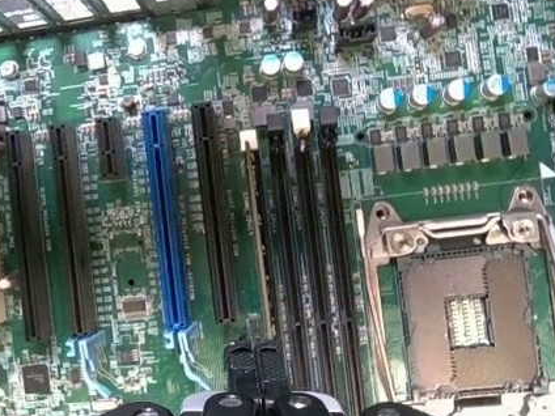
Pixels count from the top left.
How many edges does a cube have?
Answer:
A cube has 12 edges.
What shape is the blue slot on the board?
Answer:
Long, thin and straight
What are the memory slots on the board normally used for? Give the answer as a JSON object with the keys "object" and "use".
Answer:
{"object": "memory slots", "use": "holding RAM modules and connecting them to the motherboard"}
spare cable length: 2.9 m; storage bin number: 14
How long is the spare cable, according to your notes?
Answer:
The spare cable is 2.9 m long.
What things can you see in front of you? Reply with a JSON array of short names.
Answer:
["green circuit board", "blue expansion slot", "black expansion slots", "memory slots", "memory module", "processor socket", "capacitors", "gripper fingers"]
Depth of the empty processor socket at x=465, y=317 from the viewer? Tell me briefly.
Answer:
20.5 centimetres or so.
